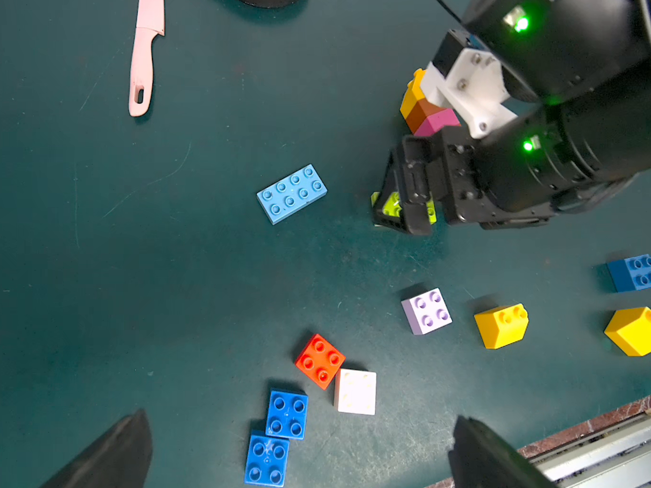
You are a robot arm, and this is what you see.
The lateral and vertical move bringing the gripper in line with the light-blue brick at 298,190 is 0.003 m to the left and 0.001 m up.
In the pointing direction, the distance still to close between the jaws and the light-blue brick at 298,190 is 0.245 m.
